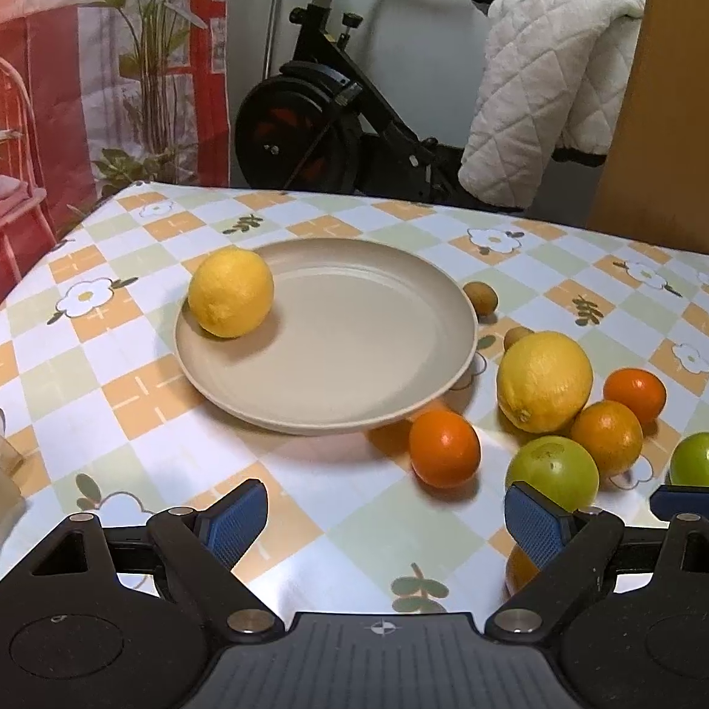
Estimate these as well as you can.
Switching this landscape shot to portrait by rotating it 90 degrees to the right, is the yellow lemon at (231, 288) above or below the orange at (443, 442)?
Above

Suppose the picture is shown in a mirror. Does the yellow lemon at (231, 288) then appear on the left?
No

If y increases upward from the bottom of the image, is the y of the orange at (443, 442) minus the y of the yellow lemon at (231, 288) positive or negative?
Negative

